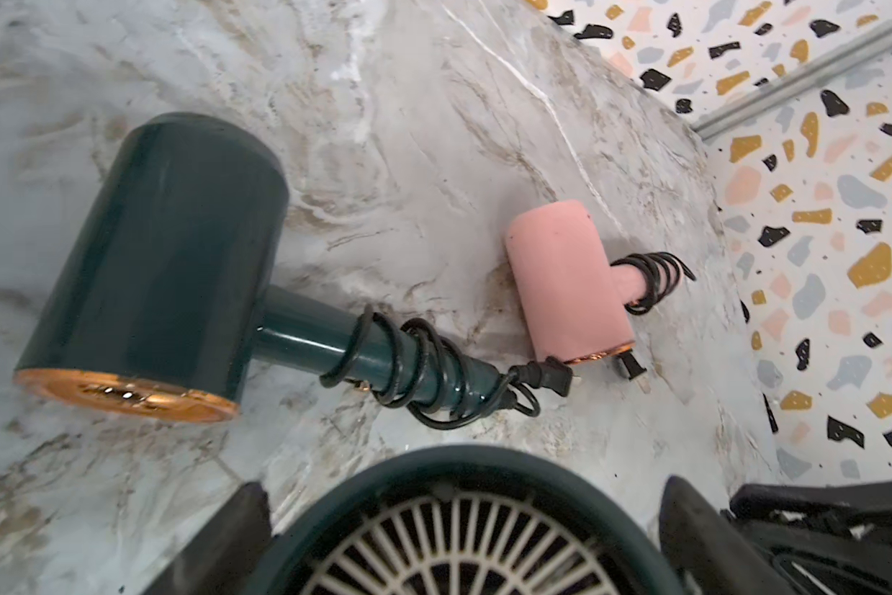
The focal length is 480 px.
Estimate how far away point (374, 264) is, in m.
0.32
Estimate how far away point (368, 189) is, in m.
0.34
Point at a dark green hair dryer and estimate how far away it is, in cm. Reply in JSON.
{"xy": [165, 308], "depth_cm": 17.6}
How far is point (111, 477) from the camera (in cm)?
20.6
